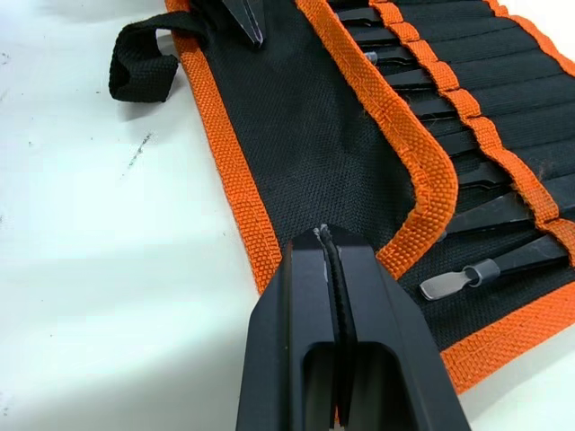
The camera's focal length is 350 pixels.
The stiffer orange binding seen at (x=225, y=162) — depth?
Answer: About 11.8 centimeters.
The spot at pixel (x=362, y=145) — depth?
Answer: About 12.4 centimeters.
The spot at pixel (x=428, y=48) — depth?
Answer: About 15.3 centimeters.
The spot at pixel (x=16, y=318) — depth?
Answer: About 8.8 centimeters.
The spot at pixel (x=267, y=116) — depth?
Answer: About 12.9 centimeters.
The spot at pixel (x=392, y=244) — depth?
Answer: About 10.4 centimeters.
